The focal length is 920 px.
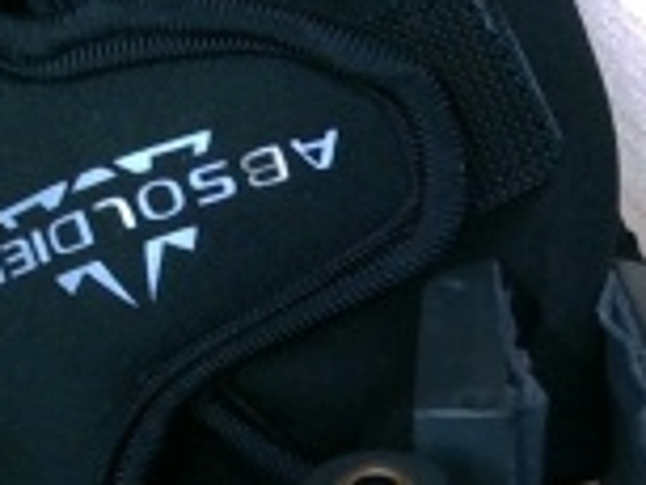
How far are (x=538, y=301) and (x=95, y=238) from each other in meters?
0.04

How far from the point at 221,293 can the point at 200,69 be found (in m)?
0.02

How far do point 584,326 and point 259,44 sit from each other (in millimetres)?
42

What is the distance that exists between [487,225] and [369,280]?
0.01 m

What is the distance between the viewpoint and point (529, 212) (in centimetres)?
9.0

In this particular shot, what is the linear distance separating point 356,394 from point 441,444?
21mm

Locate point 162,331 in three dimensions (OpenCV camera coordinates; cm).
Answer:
(-1.4, 0.8, 8.8)

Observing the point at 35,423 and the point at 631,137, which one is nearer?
the point at 35,423

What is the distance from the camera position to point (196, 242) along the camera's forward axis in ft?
0.29

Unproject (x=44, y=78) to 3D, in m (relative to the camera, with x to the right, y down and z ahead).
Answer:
(-0.026, -0.016, 0.094)

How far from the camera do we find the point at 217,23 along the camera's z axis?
9.1 centimetres

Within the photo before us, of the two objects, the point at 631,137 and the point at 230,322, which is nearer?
the point at 230,322

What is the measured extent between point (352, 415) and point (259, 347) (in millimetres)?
11

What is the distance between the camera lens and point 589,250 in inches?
3.57

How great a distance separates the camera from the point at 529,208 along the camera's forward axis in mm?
90

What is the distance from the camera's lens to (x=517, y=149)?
88 mm

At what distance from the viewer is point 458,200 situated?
3.36 inches

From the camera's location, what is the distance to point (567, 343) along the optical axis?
3.49 inches

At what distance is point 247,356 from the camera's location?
8.7cm

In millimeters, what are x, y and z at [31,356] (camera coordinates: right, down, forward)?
(-27, 11, 91)

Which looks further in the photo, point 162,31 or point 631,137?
point 631,137
